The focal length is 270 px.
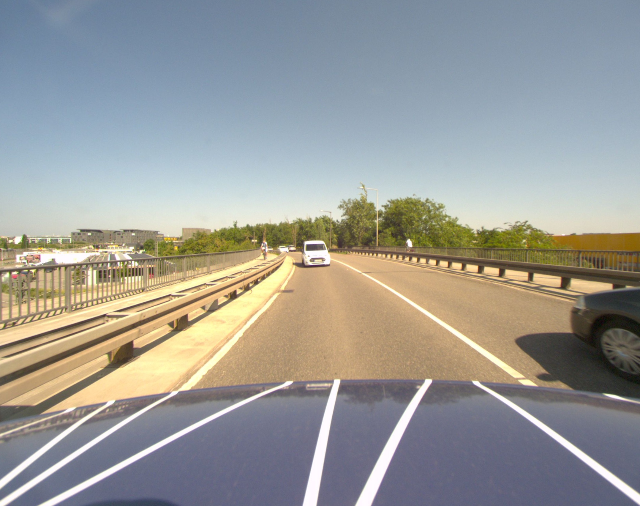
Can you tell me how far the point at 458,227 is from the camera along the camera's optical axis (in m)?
40.1

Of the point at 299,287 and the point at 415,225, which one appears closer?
the point at 299,287

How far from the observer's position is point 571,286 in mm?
6954

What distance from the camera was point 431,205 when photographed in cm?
3652

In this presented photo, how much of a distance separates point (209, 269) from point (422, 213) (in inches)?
1164

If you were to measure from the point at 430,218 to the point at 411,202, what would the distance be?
346 cm

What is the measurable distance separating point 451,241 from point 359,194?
15.8 metres

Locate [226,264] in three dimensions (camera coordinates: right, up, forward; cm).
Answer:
(-516, -61, 1557)

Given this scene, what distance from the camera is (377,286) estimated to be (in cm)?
1006

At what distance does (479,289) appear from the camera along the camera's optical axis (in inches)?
346

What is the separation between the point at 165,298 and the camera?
26.4 ft

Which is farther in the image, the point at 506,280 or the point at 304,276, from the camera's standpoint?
the point at 304,276

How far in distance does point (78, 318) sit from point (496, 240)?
47.7 metres

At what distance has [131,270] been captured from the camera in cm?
770

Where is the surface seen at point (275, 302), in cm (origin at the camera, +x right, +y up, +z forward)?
(-125, -143, 800)

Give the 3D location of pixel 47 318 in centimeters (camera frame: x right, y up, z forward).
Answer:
(-509, -121, 549)

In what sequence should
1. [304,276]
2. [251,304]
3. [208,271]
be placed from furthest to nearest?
1. [304,276]
2. [208,271]
3. [251,304]

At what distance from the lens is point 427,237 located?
3450cm

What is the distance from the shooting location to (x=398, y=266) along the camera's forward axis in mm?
17327

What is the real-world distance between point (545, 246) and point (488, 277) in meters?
35.3

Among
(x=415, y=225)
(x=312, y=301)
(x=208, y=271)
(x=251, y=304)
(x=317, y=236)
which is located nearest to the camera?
(x=251, y=304)

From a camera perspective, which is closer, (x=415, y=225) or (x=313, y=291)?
(x=313, y=291)

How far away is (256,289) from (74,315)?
467cm
